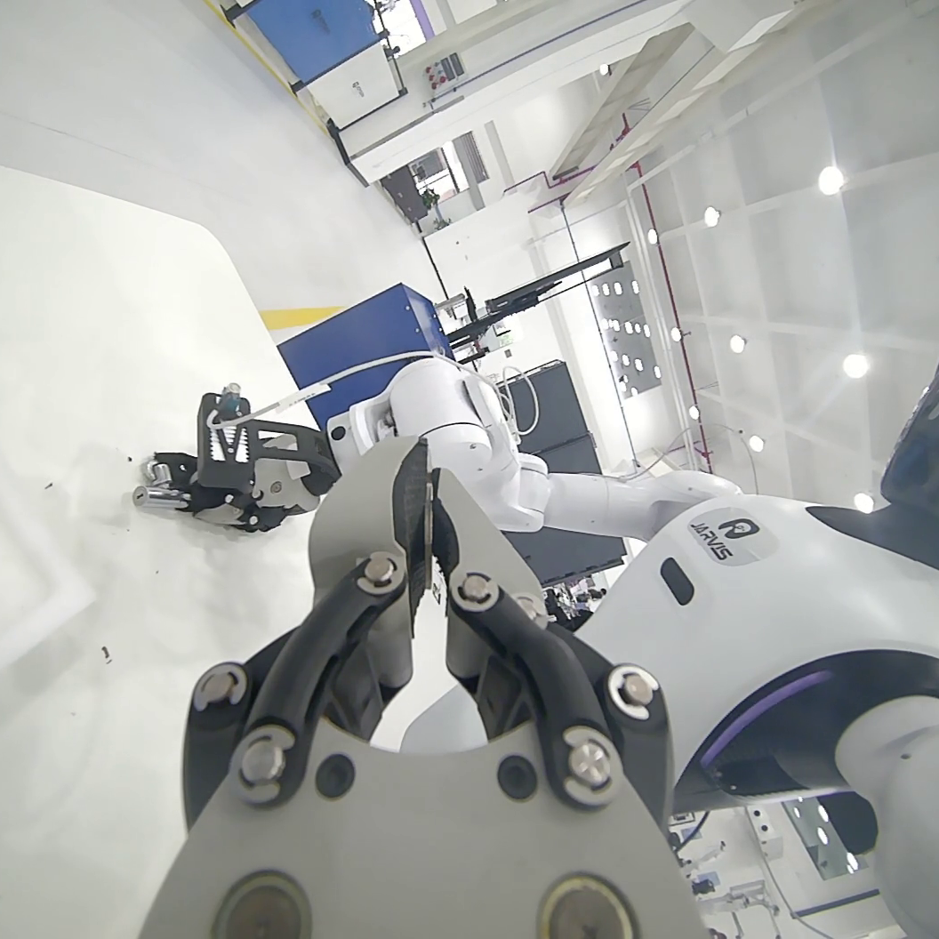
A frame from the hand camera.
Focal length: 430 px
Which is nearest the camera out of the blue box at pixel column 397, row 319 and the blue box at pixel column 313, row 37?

blue box at pixel column 397, row 319

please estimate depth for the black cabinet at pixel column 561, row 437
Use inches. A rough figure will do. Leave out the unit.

156

